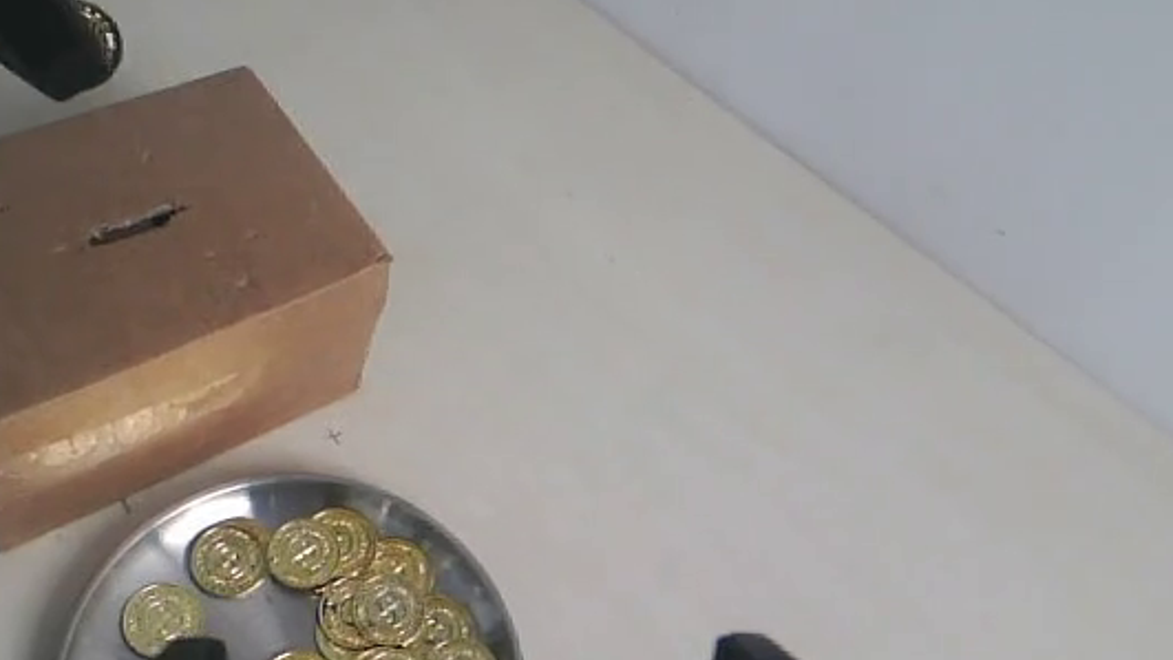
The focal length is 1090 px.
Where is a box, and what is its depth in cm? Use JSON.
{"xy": [111, 325], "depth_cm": 43.9}
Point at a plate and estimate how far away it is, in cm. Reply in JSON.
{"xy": [93, 652], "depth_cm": 46.9}
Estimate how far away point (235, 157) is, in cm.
49.8
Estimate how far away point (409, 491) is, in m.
0.55
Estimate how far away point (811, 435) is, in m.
0.61
